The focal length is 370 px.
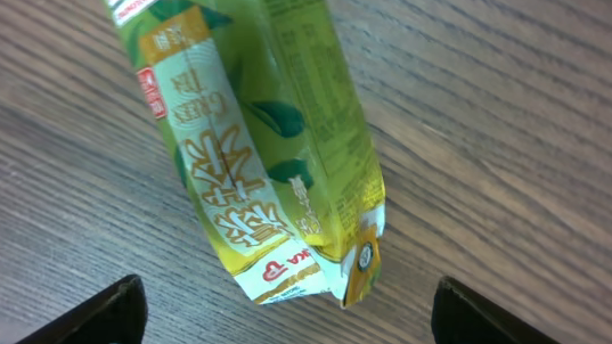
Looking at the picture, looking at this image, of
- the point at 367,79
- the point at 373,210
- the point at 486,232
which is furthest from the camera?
the point at 486,232

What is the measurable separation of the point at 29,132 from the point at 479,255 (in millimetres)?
202

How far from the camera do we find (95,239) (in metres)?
0.156

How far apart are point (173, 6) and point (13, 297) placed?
0.155m

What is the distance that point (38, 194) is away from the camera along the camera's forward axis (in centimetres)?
14.8

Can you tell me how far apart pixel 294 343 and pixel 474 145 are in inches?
4.84

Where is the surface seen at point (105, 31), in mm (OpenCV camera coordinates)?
(-77, -54, 135)

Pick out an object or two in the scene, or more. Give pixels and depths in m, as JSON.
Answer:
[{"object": "green tea pack", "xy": [256, 129], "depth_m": 0.096}, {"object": "worktop", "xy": [519, 95], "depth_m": 0.157}]

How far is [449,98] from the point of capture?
0.155m

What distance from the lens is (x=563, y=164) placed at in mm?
168

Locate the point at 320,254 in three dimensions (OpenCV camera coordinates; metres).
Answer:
(0.004, 0.024, 0.109)

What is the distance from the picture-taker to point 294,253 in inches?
4.41

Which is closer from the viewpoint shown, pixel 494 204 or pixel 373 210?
pixel 373 210

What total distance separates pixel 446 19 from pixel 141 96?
4.90 inches

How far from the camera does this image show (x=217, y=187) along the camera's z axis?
10.5 cm

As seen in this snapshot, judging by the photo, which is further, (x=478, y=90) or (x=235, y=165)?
(x=478, y=90)

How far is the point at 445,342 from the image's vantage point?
0.090m

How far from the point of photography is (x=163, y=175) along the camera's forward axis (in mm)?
152
